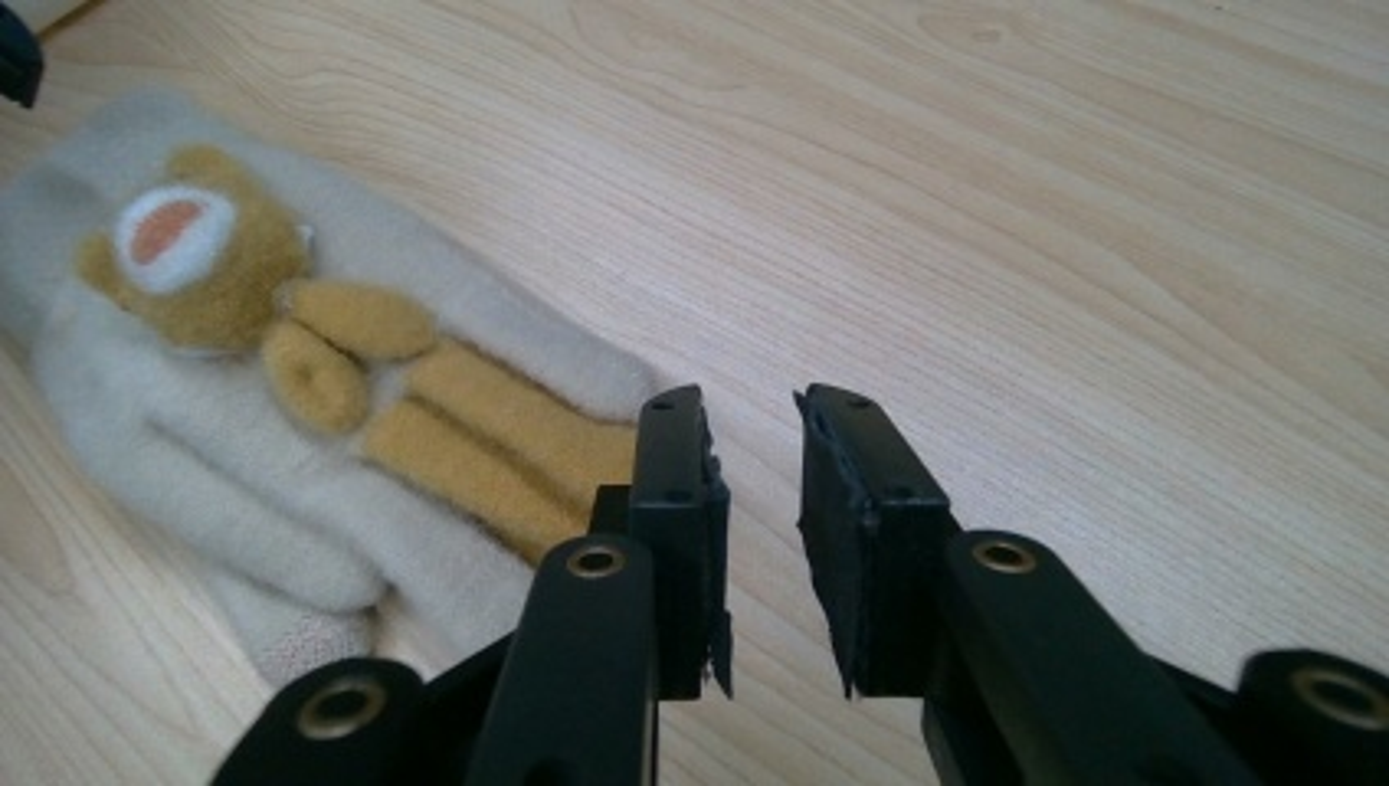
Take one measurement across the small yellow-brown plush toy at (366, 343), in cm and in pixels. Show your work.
Real span ≈ 3.6 cm
Edges: (311, 428), (402, 291)
Span in the image = √((402 − 311)² + (428 − 291)²) = 164 px
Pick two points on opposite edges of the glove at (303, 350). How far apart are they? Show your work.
Real span ≈ 9.3 cm
Edges: (182, 538), (396, 208)
Span in the image = √((396 − 182)² + (538 − 208)²) = 393 px
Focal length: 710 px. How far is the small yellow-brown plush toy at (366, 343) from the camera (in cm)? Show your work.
Depth = focal length × real span ÷ span in the image = 710 × 3.6 ÷ 164 = 15.6 cm
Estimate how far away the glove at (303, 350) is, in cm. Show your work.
Depth = focal length × real span ÷ span in the image = 710 × 9.3 ÷ 393 = 16.8 cm
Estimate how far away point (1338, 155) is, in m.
0.211
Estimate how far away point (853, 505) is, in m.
0.077
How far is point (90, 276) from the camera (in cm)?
14.7
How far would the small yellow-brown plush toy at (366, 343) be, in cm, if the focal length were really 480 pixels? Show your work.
Depth = focal length × real span ÷ span in the image = 480 × 3.6 ÷ 164 = 10.5 cm
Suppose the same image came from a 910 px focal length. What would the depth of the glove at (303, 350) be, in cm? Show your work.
Depth = focal length × real span ÷ span in the image = 910 × 9.3 ÷ 393 = 21.5 cm
